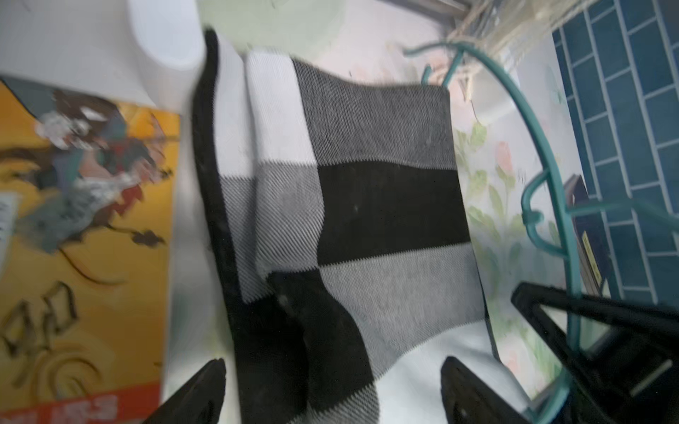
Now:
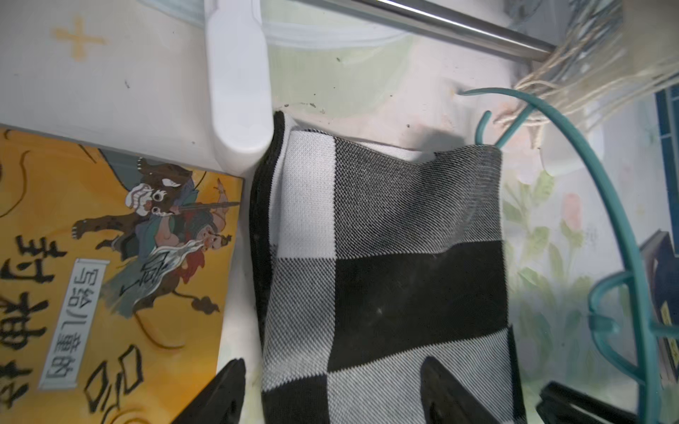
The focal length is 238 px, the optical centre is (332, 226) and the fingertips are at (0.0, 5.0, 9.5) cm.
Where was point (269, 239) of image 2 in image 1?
[215, 169]
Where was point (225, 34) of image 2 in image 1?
out of view
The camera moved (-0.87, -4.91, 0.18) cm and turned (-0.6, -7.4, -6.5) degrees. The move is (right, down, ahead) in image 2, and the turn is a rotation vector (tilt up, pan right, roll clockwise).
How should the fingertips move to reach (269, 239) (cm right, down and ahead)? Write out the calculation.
Same point in image 1: (215, 169)
Lens distortion: small
Without the rotation = (215, 169) rotated by (0.6, 7.4, 6.5) degrees = (258, 159)
Disparity in y = 159 - 239 = -80 px
Pixels from centre = 159 - 226 = -67 px
Depth = (focal length · move down - pixels from centre · move ahead) / disparity = (238 · (-4.91) - (-67) · 0.18) / (-80) = (-1168.58 - (-12.06)) / (-80) = -1156.52 / (-80) = 14.5 cm
Right of the camera = (x - centre x) · depth / focal length = (269 - 332) · 14.5 / 238 = -3.8 cm
Down from the camera = (y - centre y) · depth / focal length = (239 - 226) · 14.5 / 238 = 0.8 cm
Offset = (right, down, depth) - fingertips = (-3.8, 0.8, 14.5) - (0.0, 5.0, 9.5) = (-3.8, -4.2, 5.0) cm
Between the fingers? no
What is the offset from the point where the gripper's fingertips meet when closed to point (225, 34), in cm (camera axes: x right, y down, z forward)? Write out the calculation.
Same point in image 1: out of view, so can't triangulate
Estimated depth ≈ 13.0 cm
Right of the camera ≈ -5.8 cm
Down from the camera ≈ -9.9 cm
Offset = (right, down, depth) - fingertips = (-5.8, -9.9, 13.0) - (0.0, 5.0, 9.5) = (-5.8, -14.9, 3.5) cm
Between the fingers? no
